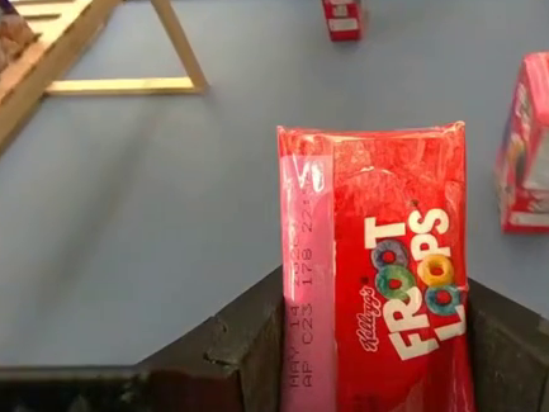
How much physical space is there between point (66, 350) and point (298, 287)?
342 millimetres

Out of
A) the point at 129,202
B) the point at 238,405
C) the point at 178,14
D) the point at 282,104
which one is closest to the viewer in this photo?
the point at 238,405

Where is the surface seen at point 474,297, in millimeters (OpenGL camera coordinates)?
(41, -19, -79)

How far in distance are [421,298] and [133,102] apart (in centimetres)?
54.5

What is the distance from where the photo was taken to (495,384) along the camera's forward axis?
0.07m

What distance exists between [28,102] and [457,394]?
0.33m

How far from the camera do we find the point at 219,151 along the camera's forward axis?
18.18 inches

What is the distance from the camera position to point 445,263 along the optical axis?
0.251 ft

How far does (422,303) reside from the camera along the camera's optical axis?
0.08 metres

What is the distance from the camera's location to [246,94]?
0.51 meters

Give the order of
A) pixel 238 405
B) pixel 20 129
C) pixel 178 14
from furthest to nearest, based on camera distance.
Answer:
pixel 178 14 → pixel 20 129 → pixel 238 405

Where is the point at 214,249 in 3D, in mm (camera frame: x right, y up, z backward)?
(-52, -39, -380)

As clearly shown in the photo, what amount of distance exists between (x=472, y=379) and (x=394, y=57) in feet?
1.56

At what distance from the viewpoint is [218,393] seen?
5.4 centimetres

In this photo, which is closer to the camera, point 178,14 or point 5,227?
point 5,227

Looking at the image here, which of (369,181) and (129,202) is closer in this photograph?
(369,181)

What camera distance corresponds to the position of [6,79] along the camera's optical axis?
1.010 feet

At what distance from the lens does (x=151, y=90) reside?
1.827 ft

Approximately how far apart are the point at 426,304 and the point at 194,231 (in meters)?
0.34

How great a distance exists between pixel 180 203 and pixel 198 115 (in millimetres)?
134

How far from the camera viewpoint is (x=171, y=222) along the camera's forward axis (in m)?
0.41

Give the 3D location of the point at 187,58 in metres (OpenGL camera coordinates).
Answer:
(-0.102, 0.174, -0.504)

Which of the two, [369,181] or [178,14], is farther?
[178,14]
